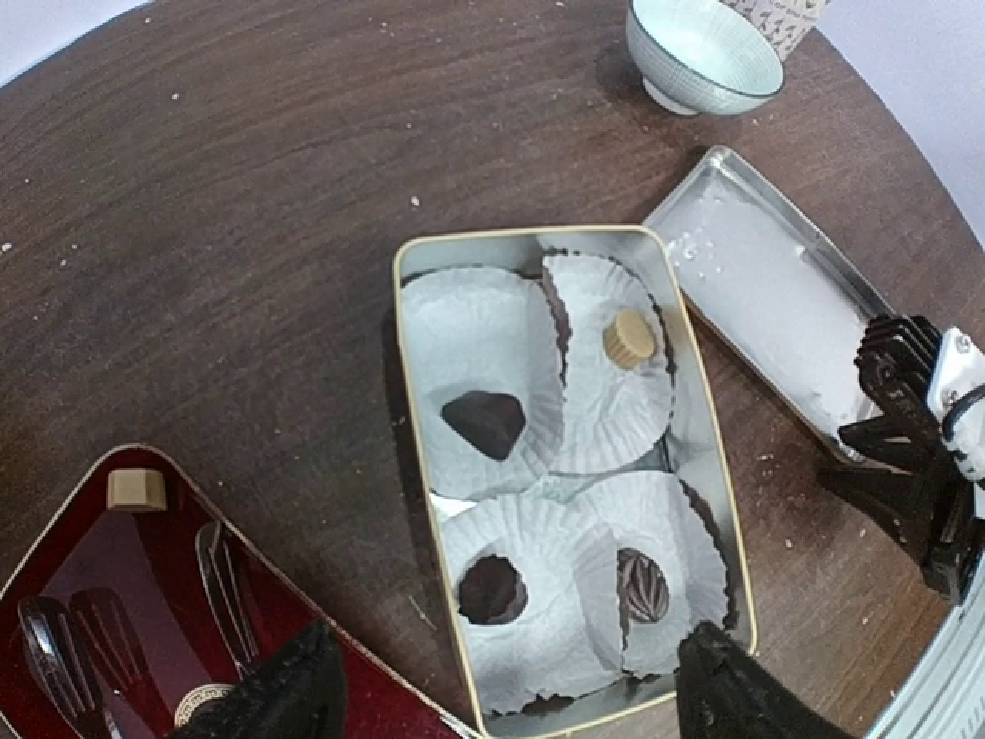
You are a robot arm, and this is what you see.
Prompt: From which side should air be blown at the red lacquer tray located at [139, 555] to move it toward the photo's middle, left or right?
Response: left

Prompt: Pushed sideways the long way to the frame's border, which border does the red lacquer tray located at [139, 555] hit, right or left?
Response: right

